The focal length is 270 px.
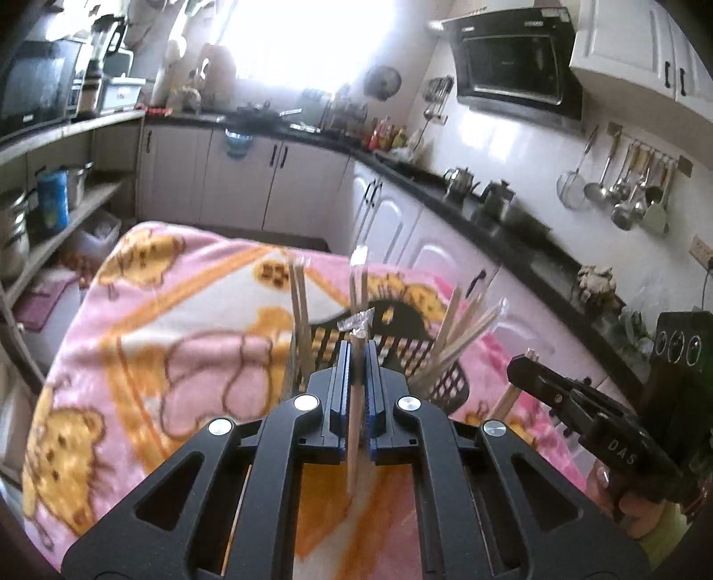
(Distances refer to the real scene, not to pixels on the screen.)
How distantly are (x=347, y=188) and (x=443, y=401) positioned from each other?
1458 millimetres

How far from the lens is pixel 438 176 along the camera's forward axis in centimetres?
120.8

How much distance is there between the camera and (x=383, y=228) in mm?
1171

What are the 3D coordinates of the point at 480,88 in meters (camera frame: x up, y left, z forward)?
(1.120, -0.710, 1.153)

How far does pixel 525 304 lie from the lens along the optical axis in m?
0.558

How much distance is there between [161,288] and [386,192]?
100.9cm

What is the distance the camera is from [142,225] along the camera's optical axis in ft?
1.476

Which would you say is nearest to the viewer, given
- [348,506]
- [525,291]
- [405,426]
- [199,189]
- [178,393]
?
[405,426]

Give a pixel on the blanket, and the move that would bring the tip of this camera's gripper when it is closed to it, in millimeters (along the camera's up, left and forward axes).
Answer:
(170,348), offset (-46, 235, 152)

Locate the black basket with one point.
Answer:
(441, 379)

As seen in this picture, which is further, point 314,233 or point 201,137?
point 314,233

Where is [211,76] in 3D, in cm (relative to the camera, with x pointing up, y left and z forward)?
(140.9, 98.0, 127.1)

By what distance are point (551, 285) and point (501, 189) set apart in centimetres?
74.5

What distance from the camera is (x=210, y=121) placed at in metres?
1.125

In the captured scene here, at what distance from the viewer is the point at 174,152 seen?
113.9 centimetres

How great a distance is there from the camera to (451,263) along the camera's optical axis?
0.797m

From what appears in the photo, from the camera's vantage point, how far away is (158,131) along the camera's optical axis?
102.6 cm

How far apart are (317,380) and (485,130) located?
1673 mm

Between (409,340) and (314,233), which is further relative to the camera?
(314,233)
